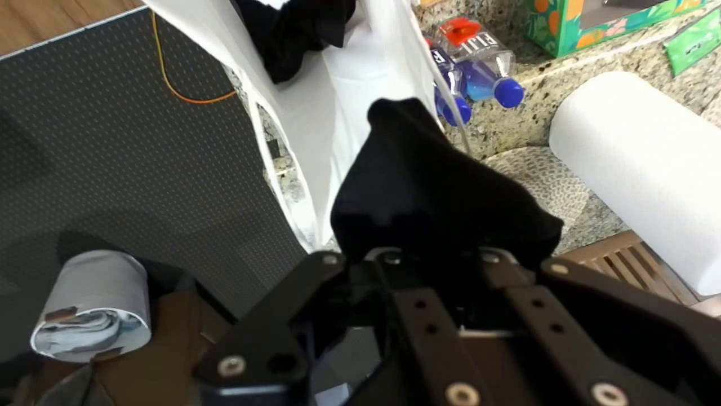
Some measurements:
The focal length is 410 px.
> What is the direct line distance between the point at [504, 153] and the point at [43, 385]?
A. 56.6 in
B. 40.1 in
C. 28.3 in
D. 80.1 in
D. 80.1 in
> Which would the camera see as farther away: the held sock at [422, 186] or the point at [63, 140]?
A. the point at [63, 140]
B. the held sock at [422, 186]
A. the point at [63, 140]
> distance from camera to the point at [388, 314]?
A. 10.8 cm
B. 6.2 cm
A. 10.8 cm
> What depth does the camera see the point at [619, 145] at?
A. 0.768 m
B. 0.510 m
B. 0.510 m
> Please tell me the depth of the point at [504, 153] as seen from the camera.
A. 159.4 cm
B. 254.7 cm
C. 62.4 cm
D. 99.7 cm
C. 62.4 cm
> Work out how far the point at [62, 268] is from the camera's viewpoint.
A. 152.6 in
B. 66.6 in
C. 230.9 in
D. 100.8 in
B. 66.6 in
